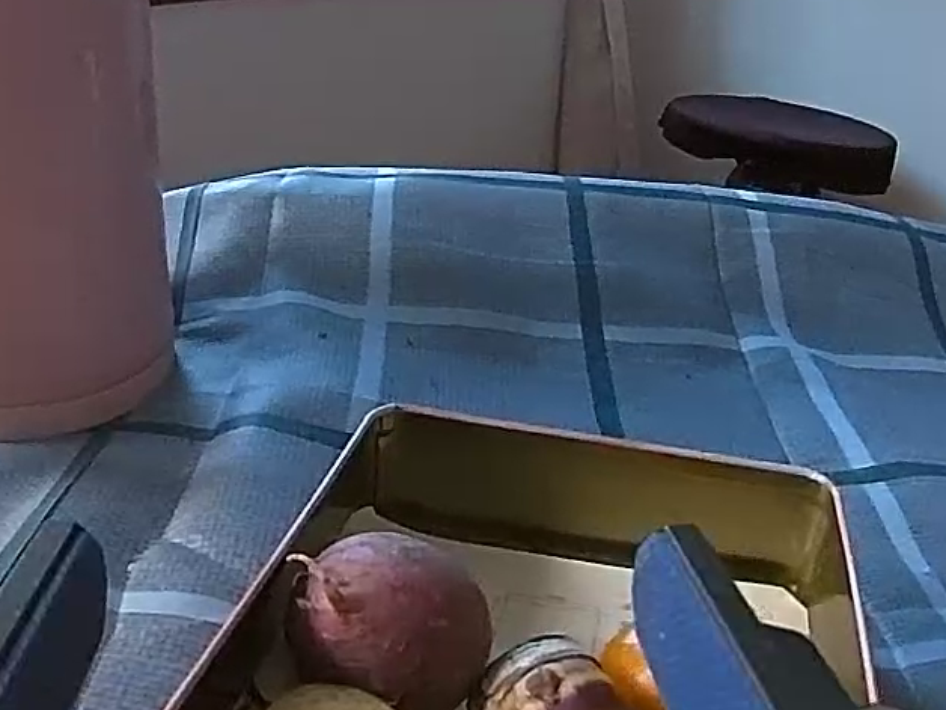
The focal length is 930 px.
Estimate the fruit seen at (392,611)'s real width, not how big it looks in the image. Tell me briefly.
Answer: Just about 4.7 centimetres.
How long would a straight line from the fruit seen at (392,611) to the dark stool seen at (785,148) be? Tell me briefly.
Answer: They're about 207.7 centimetres apart.
